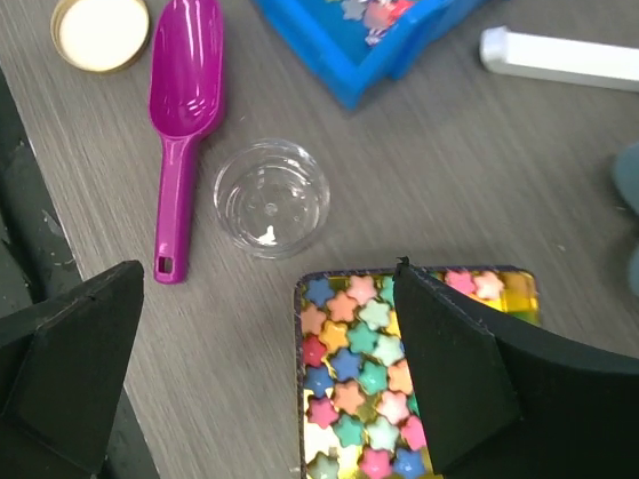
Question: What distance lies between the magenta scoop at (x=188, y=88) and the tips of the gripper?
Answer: 25.9 cm

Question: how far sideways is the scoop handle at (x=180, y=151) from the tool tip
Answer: left: 7.0 cm

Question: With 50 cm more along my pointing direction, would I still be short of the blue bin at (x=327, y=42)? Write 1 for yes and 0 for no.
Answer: 0

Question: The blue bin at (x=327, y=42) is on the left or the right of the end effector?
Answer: right

